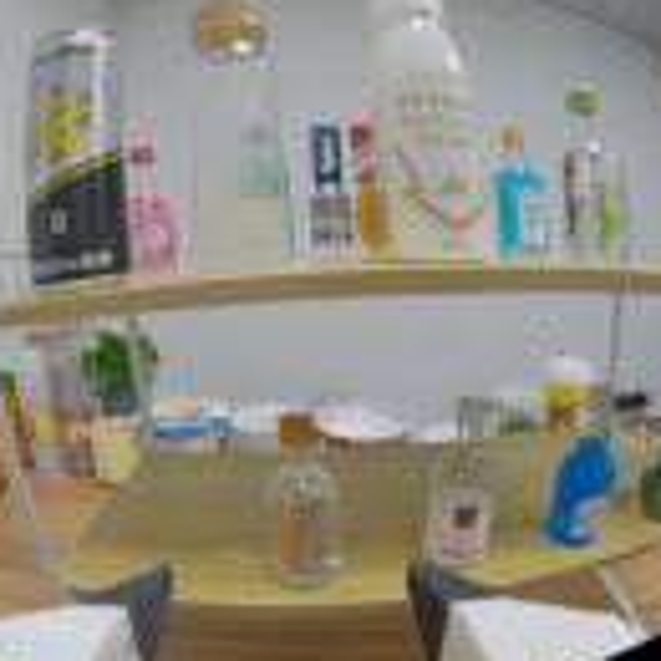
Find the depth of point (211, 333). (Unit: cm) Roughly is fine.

201 centimeters

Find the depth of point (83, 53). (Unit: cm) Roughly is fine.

16 centimeters

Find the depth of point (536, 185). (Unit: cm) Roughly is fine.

29 centimeters

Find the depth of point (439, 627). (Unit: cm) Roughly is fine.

9 centimeters

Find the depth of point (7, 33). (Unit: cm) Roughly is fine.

90 centimeters

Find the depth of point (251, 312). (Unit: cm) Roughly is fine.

200 centimeters

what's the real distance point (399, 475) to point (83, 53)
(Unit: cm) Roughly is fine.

36 centimeters

